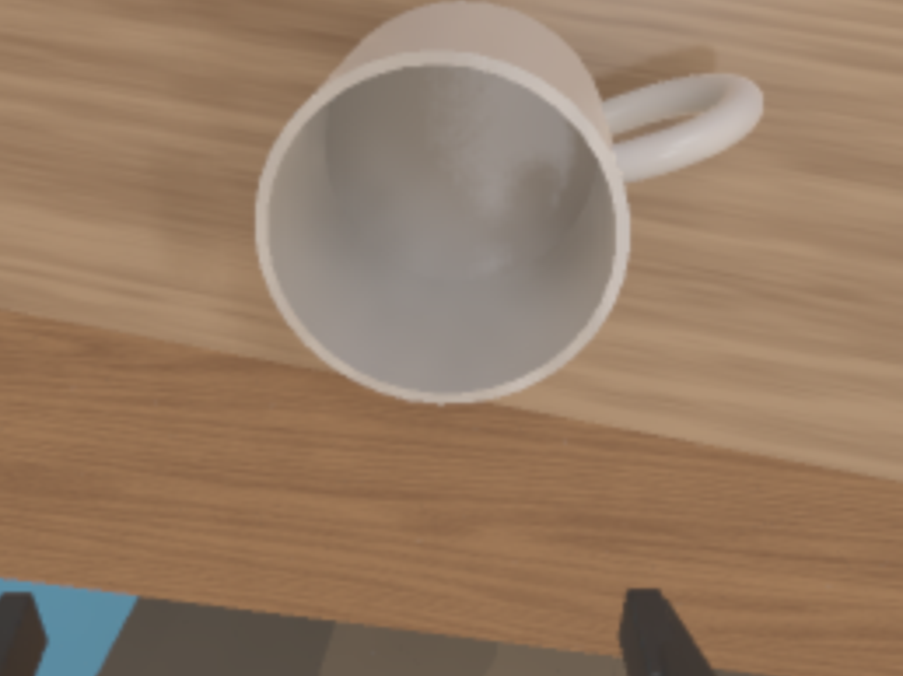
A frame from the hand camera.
Measured from the fingertips, the spot at pixel [369, 460] is 8.5 inches away.
Measured left/right from the fingertips, the mug near [467, 201] sits 1.3 inches right.
With the gripper as reference, the spot at pixel [134, 408] sits to the left.
The approach depth from the fingertips to the spot at pixel [134, 408] is about 7.4 inches.
Looking down the gripper's axis, the fingertips are behind the mug near [467, 201] by 7.0 inches.
